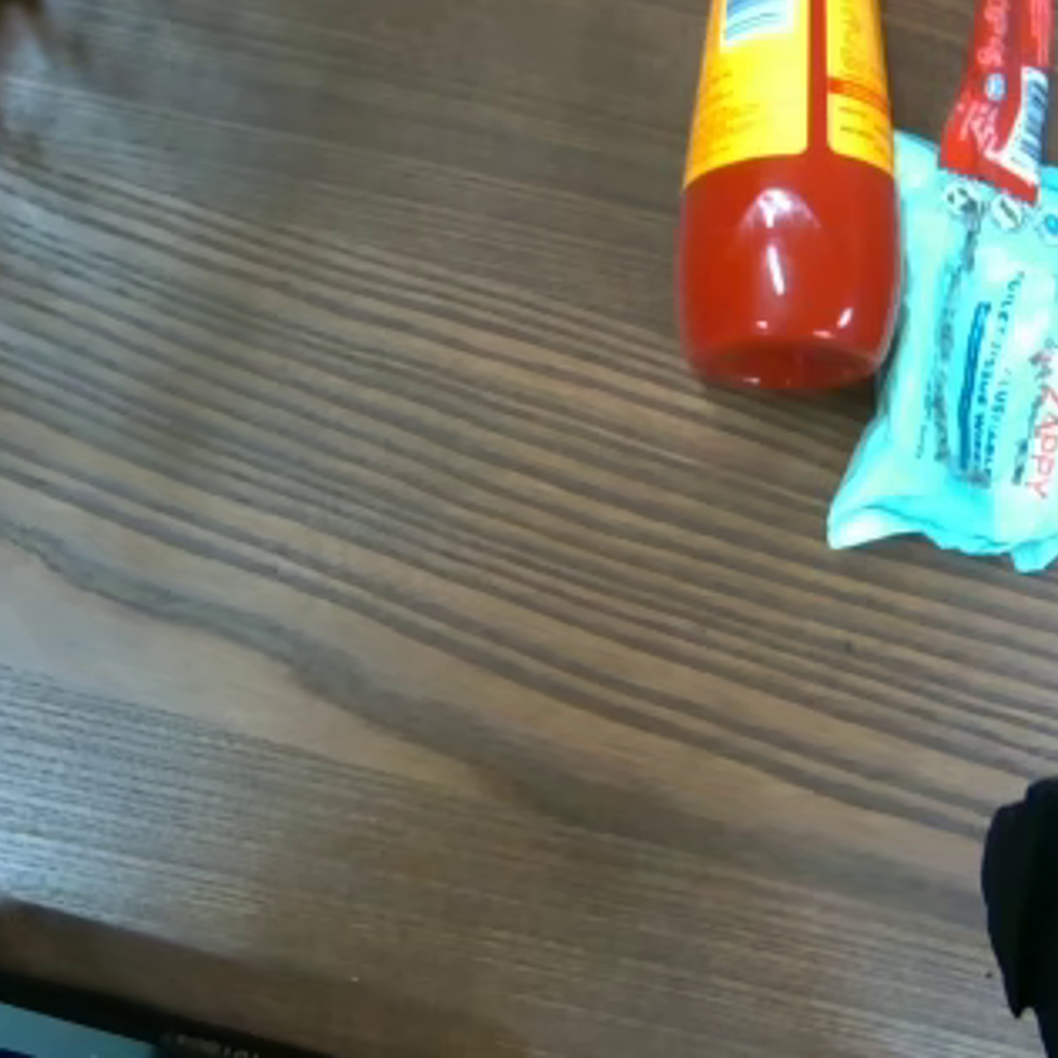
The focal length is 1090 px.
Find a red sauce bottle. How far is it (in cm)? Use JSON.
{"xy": [795, 215], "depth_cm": 28.3}
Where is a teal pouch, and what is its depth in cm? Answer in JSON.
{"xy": [965, 470], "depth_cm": 30.9}
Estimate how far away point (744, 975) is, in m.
0.324
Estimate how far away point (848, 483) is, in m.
0.309
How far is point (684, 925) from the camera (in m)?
0.325
